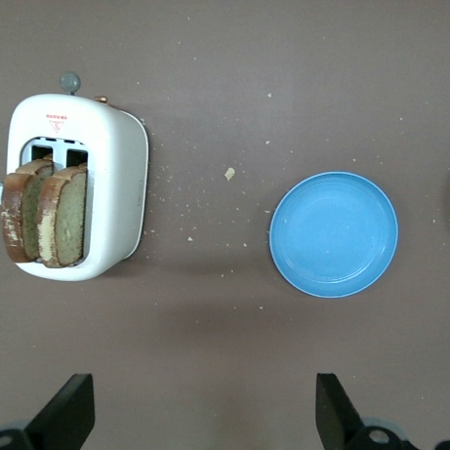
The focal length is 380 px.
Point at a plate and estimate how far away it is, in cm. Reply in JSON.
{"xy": [334, 226], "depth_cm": 59.7}
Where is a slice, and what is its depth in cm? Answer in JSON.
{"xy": [62, 195], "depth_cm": 38.6}
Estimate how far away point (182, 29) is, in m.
0.555
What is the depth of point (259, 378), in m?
0.653
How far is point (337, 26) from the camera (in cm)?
54.8
